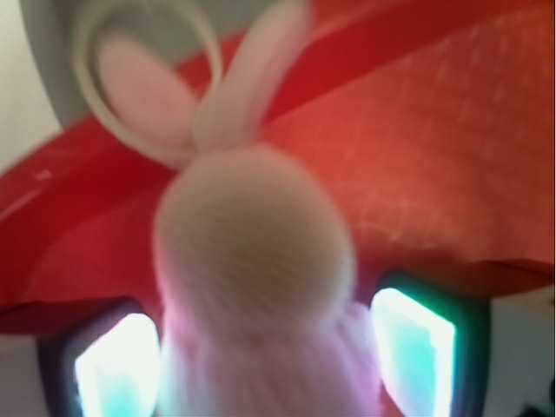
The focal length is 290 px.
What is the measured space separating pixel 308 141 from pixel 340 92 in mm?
15

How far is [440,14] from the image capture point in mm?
66

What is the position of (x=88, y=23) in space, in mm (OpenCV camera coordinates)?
(-54, -58, 82)

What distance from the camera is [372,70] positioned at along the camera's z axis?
7.2 cm

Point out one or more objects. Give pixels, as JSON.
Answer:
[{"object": "blurred bunny", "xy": [256, 261]}]

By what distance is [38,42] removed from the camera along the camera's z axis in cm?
8.3

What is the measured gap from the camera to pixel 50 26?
82mm

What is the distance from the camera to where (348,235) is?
7.0cm

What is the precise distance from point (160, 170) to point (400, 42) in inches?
2.70

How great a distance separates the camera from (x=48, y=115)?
81 millimetres

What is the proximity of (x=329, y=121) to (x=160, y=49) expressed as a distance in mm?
51

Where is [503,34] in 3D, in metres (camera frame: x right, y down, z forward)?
(0.067, -0.050, 0.070)

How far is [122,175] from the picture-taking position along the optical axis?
6.8cm

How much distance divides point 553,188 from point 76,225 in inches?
4.98

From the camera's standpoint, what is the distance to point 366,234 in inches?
2.76
